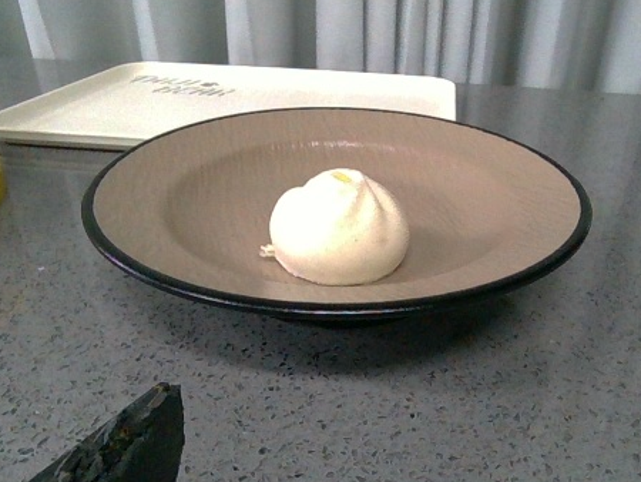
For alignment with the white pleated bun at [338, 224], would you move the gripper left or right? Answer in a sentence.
In this image, the white pleated bun at [338, 224] sits on the gripper's left.
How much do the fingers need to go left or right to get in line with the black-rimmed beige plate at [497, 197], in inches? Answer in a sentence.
Measured left/right from the fingertips, the black-rimmed beige plate at [497, 197] sits 2.4 inches right.
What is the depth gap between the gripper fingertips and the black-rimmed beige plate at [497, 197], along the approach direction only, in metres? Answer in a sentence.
Counting only the direction the gripper points, the black-rimmed beige plate at [497, 197] is ahead of the jaw tips by 0.185 metres.
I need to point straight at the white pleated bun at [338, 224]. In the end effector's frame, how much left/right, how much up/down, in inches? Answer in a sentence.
To line the gripper up with the white pleated bun at [338, 224] in its own frame, it should move 0.6 inches left and 0.8 inches down.
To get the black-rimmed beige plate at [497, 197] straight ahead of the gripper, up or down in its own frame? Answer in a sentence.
In the tool frame, the vertical direction toward the black-rimmed beige plate at [497, 197] is down.
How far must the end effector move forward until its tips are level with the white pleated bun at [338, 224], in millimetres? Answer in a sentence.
The remaining forward travel before the fingers are even with the white pleated bun at [338, 224] is 118 millimetres.
